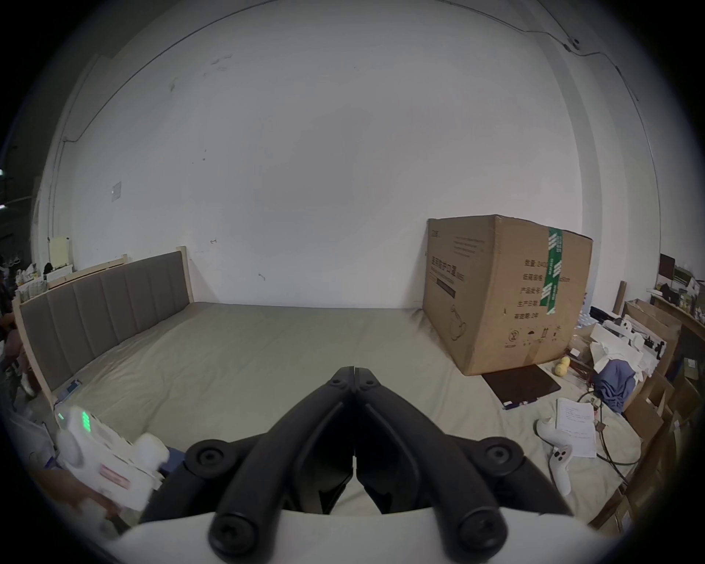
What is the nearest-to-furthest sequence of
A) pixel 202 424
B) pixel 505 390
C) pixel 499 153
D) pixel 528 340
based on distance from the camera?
pixel 202 424 < pixel 505 390 < pixel 528 340 < pixel 499 153

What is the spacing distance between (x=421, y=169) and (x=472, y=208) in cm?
35.9

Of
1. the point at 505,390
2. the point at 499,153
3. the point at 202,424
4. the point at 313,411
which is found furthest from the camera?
the point at 499,153

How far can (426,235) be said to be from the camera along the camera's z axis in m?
1.061

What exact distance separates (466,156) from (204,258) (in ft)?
5.562

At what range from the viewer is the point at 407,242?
42.32 inches

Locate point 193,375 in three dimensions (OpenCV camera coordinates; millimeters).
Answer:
(-516, 303, 509)

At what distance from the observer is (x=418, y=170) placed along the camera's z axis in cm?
96.9

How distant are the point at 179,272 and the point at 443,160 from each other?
1.722m

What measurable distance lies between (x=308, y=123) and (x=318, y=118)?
59 millimetres

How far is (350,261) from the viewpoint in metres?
1.110

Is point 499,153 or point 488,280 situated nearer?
point 488,280

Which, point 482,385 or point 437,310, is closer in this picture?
point 482,385

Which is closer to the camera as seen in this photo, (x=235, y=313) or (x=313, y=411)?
(x=313, y=411)

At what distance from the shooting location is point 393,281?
44.50 inches

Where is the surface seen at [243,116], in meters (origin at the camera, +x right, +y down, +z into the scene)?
(-0.656, -1.003, 0.892)

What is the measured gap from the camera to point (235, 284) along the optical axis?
45.72 inches

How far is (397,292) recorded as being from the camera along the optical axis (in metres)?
1.145

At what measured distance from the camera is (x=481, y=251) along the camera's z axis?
1.735 feet

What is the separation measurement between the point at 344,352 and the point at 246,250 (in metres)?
0.825

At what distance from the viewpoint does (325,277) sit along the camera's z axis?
1135 mm

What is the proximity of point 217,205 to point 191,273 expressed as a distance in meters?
0.504

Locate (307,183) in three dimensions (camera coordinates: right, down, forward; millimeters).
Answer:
(-234, -522, 1009)
